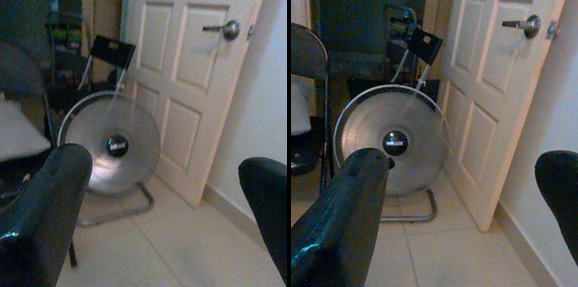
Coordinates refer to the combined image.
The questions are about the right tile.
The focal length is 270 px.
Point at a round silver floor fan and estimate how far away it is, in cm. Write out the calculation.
Position in the image: (391, 142)
Edges: (338, 119), (447, 158)
Size in pixels = sqrt((447 - 338)^2 + (158 - 119)^2) = 116 px
True size: about 42.8 cm
Distance = focal length * true size / size in pixels = 270 * 42.8 / 116 = 99.6 cm
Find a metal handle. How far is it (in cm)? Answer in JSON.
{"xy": [523, 24], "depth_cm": 79.1}
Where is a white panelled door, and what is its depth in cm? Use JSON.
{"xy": [497, 79], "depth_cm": 96.6}
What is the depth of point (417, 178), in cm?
102.4
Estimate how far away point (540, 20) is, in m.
0.770
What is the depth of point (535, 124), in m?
0.916
